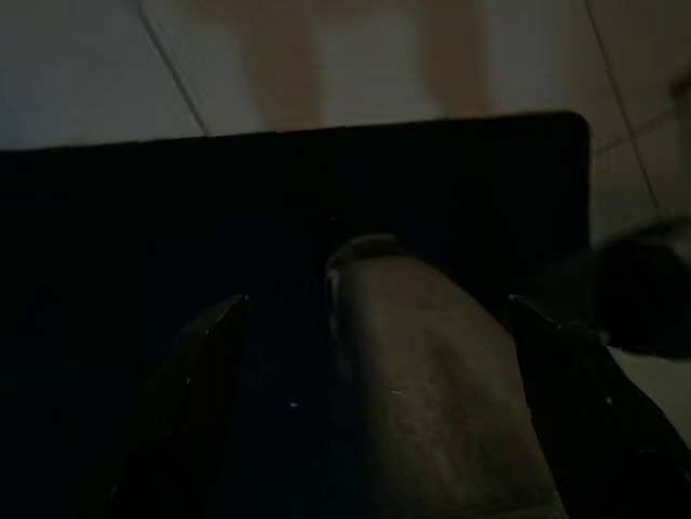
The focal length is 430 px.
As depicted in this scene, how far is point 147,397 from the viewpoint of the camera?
0.07 m

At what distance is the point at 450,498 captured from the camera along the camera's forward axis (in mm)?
104

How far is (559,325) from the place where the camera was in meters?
0.09

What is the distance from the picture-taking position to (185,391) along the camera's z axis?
0.07m

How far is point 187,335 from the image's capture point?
3.24 inches

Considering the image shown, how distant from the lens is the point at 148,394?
6.9 centimetres

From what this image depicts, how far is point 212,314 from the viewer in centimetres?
9.1

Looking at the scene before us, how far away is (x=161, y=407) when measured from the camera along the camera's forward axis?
6.7cm
